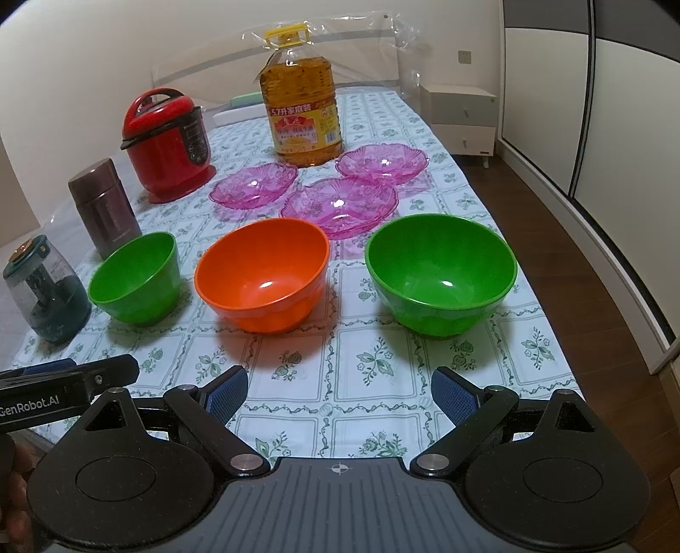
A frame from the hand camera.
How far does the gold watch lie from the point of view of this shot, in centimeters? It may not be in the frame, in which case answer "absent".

absent

Estimate the distance between the camera and point (364, 195). I need it in centimeters.

50.2

What's the range from the camera to point (368, 360), in centimeters?

30.6

Locate a green bowl with one point. It may not be in the frame, in which case answer "absent".

(440, 272)

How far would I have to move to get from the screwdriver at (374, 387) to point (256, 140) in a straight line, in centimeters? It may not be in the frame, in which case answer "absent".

absent

Can you see a white nightstand? (yes/no)

Yes

